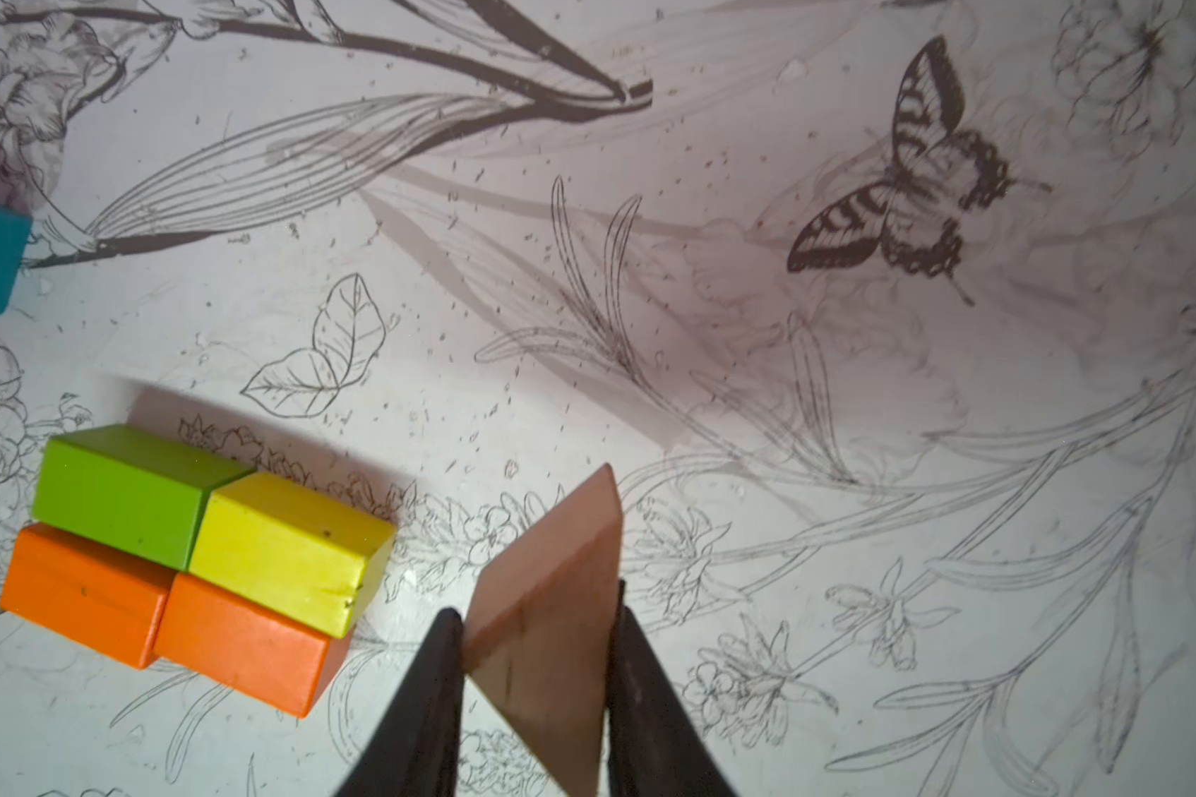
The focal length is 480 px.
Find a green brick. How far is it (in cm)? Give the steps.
Pixel: (123, 489)
Edges: (43, 460), (202, 514)
Apparent size = √((202 − 43)² + (514 − 460)²) = 168 px
True size ≈ 6.1 cm
Distance = focal length × true size / apparent size = 480 × 6.1 / 168 = 17.4 cm
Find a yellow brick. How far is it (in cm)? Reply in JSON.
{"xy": [287, 545], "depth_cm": 16.4}
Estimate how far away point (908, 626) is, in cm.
17.9
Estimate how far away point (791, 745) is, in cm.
18.4
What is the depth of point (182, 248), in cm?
19.5
